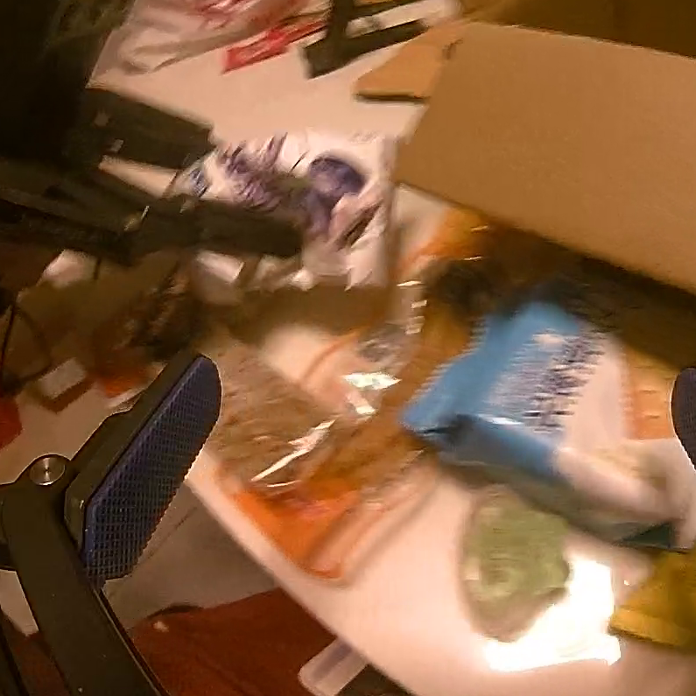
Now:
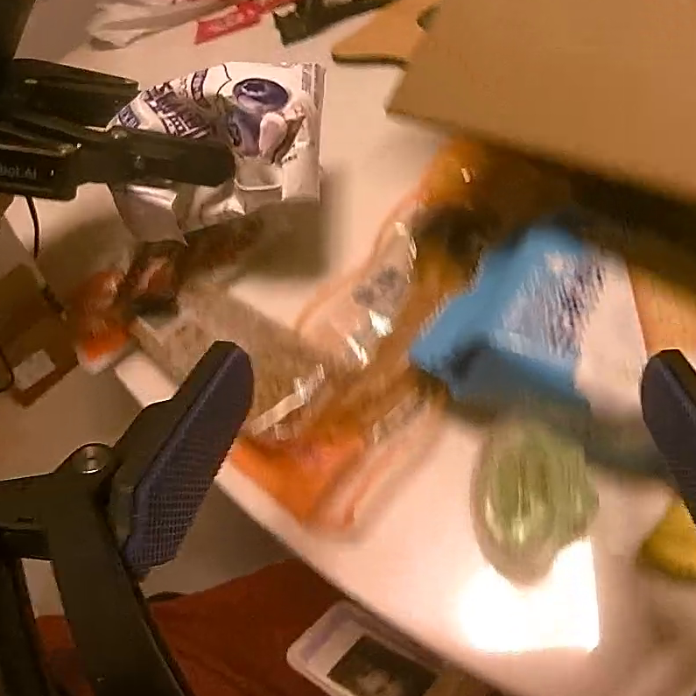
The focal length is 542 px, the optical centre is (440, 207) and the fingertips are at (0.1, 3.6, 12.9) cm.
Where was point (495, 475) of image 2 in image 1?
[478, 540]
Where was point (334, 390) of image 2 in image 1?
[333, 443]
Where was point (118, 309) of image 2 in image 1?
[134, 350]
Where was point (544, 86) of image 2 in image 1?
[545, 162]
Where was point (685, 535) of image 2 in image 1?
[659, 607]
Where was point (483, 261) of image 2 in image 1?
[483, 325]
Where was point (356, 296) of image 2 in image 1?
[361, 351]
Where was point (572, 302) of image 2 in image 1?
[559, 381]
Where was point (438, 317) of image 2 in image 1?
[434, 381]
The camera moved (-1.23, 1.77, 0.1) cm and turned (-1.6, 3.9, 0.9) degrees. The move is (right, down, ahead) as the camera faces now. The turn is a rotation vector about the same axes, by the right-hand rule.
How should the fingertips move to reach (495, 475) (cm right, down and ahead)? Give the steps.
In image 1: (478, 540)
Lens distortion: significant, but it mostly cancels in the depth
Corrected for the turn = (478, 540) rotated by (1.6, -3.9, -0.9) degrees = (446, 518)
Disparity in x = 446 - 495 = -49 px
Pixels from centre = 446 - 440 = 6 px
Depth = (focal length * move right - pixels from centre * move ahead) / disparity = (542 * (-1.23) - 6 * 0.1) / (-49) = (-666.66 - 0.6) / (-49) = -667.26 / (-49) = 13.6 cm
Right of the camera: about 1.5 cm
Down from the camera: about 7.4 cm
From the fingertips = (right, down, depth) - fingertips = (1.5, 7.4, 13.6) - (0.1, 3.6, 12.9) = (1.4, 3.8, 0.7) cm
Between the fingers? no
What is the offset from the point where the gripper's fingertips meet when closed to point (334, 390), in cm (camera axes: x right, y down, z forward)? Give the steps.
In image 1: (333, 443)
Lens distortion: too large to triangulate
Depth: about 17.3 cm
Right of the camera: about -3.6 cm
Down from the camera: about 6.1 cm
From the fingertips = (right, down, depth) - fingertips = (-3.6, 6.1, 17.3) - (0.1, 3.6, 12.9) = (-3.7, 2.5, 4.4) cm
Between the fingers? no
